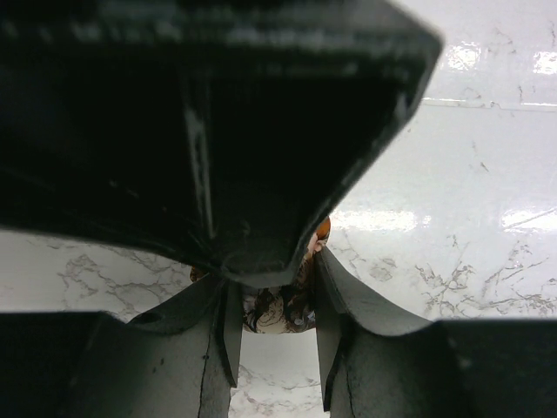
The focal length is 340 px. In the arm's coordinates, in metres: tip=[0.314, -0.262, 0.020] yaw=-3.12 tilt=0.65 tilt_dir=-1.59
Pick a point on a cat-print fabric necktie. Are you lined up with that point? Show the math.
Cat-print fabric necktie: pixel (281, 309)
Where the gripper would land, going straight down: (279, 244)
Offset right in the picture: about 0.001 m
Offset up in the picture: about -0.016 m
Picture right, in the arm's axes = (cos(yaw), sin(yaw)) = (cos(-3.12), sin(-3.12)) = (-1.000, -0.022)
Picture up, in the arm's axes = (-sin(yaw), cos(yaw)) = (0.022, -1.000)
Move = offset right * picture right + offset up * picture up = 0.001 * (-1.000, -0.022) + (-0.016) * (0.022, -1.000) = (-0.001, 0.016) m
New position = tip + move = (0.314, -0.262) + (-0.001, 0.016) = (0.313, -0.246) m
Distance to move = sqrt((-0.001)^2 + 0.016^2) = 0.016 m
Lined up (within 0.02 m)? 0.016 < 0.02, so yes
